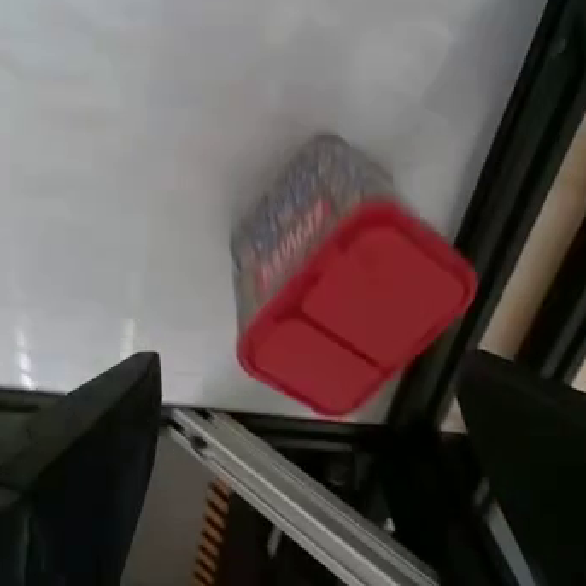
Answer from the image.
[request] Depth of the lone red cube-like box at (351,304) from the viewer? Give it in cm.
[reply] 15.3 cm
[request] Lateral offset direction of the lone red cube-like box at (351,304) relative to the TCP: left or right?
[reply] right
